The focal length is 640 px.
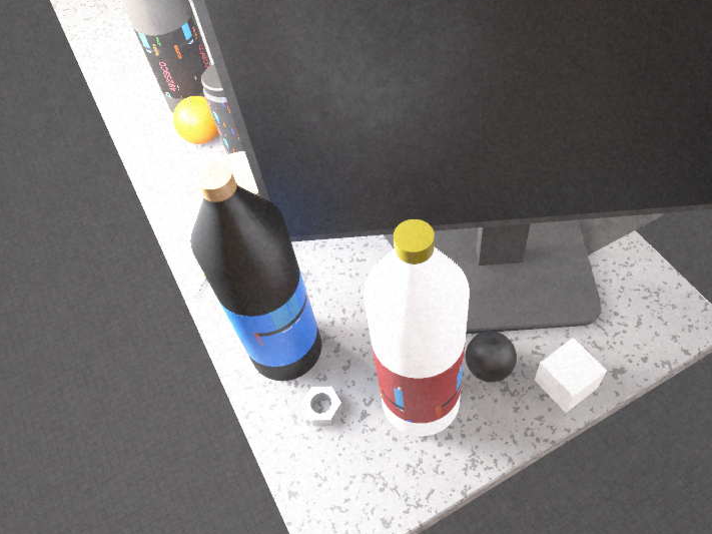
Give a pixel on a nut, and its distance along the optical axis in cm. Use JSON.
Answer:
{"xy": [316, 397], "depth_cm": 72.6}

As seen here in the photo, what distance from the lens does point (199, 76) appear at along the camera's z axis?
0.975 meters

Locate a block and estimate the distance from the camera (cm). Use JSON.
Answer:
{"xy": [570, 375], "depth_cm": 67.2}

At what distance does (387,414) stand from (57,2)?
106.1cm

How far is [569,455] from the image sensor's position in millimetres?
1562

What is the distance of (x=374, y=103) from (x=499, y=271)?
1.048ft

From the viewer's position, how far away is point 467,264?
31.74 inches

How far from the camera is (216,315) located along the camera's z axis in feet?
2.673

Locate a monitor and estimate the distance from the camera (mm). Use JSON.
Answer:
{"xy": [495, 105], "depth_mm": 571}

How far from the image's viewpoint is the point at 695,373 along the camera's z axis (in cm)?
164.4

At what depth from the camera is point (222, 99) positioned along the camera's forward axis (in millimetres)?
847

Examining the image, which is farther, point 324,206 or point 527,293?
point 527,293

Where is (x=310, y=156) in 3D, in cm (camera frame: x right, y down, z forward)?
(-4.4, -10.7, 62.1)

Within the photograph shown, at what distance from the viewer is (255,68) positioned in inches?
20.97

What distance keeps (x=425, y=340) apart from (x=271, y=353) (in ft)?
0.773

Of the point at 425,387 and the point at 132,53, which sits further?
the point at 132,53

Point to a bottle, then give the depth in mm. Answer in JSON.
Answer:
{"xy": [418, 331], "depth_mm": 506}

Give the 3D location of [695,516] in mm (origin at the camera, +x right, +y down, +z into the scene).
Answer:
(779, 572, 1458)

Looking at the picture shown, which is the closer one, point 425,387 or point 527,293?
point 425,387

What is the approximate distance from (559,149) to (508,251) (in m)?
0.187

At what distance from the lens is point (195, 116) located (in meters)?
0.936
